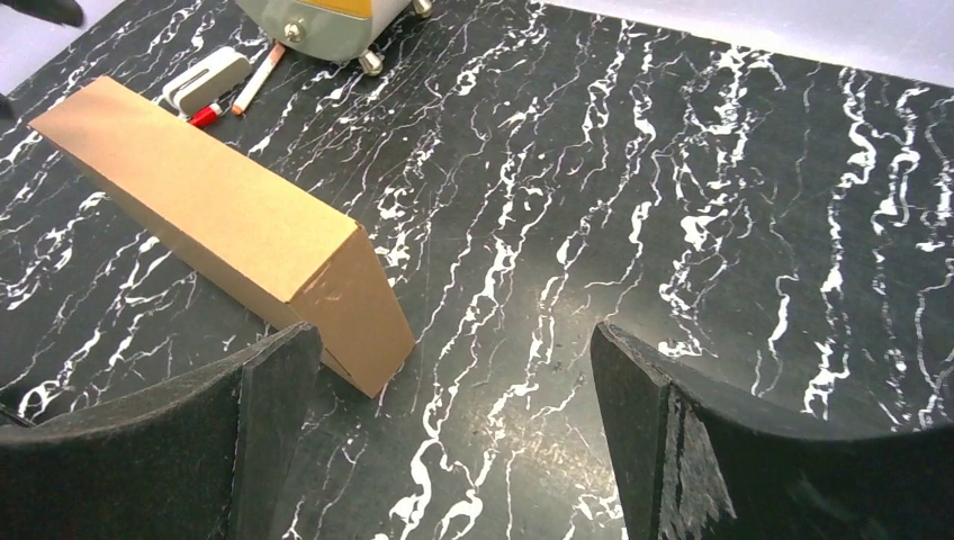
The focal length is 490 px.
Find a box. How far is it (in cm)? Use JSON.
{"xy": [263, 239], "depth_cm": 27.4}
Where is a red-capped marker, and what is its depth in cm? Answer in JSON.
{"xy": [209, 113], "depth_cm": 57.7}
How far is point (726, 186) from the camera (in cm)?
49.2
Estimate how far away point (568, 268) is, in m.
0.459
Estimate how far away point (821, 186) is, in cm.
48.5
